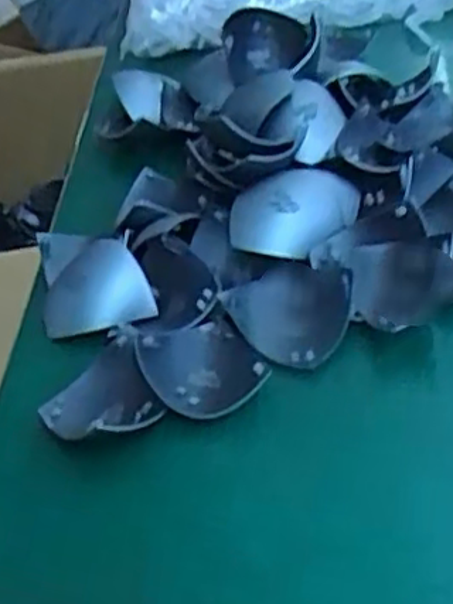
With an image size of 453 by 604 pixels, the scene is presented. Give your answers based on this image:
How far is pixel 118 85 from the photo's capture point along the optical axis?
57.1cm

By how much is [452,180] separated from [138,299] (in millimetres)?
170

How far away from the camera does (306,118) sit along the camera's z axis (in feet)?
1.59

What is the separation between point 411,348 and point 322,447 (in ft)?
0.21

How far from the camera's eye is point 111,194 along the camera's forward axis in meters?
0.53

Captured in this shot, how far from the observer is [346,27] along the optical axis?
627 mm

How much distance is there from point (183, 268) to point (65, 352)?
7.5 centimetres

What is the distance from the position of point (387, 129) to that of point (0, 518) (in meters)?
0.31

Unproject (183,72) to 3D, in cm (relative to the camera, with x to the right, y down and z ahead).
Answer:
(-2.9, -15.7, 58.9)

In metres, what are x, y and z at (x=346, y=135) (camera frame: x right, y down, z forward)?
(0.071, -0.097, 0.491)

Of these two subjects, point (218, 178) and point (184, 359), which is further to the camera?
point (218, 178)

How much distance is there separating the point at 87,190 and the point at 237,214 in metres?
0.15

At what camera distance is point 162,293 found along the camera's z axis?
438mm

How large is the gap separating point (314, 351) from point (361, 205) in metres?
0.12

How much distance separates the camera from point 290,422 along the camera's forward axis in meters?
0.37

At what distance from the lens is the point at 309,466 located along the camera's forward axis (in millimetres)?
348

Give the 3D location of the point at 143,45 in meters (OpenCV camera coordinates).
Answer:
(-0.061, -0.190, 0.643)

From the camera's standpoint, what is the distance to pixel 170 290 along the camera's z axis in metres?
0.44

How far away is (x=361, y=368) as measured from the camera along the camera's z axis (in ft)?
1.24

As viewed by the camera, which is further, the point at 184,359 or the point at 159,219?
the point at 159,219
